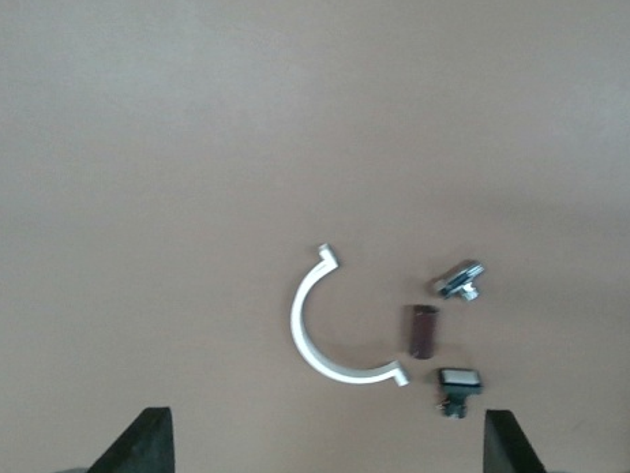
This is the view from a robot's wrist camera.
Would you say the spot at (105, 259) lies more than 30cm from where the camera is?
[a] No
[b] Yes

[b]

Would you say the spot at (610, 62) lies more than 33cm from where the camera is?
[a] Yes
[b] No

[a]

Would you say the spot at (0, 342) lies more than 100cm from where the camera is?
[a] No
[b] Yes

[a]

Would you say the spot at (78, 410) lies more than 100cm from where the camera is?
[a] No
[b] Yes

[a]

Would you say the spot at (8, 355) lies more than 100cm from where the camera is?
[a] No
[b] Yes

[a]

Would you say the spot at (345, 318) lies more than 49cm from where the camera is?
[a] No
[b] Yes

[b]

